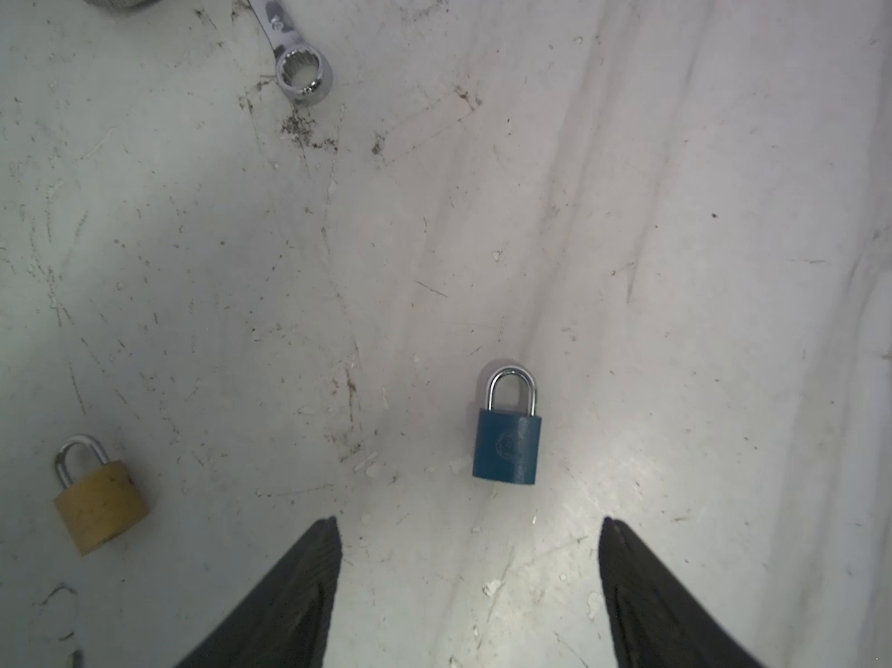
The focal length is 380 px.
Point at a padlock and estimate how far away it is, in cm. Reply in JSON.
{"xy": [100, 505], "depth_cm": 14.7}
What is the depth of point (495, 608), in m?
0.150
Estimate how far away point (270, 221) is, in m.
0.164
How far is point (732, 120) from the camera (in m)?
0.163
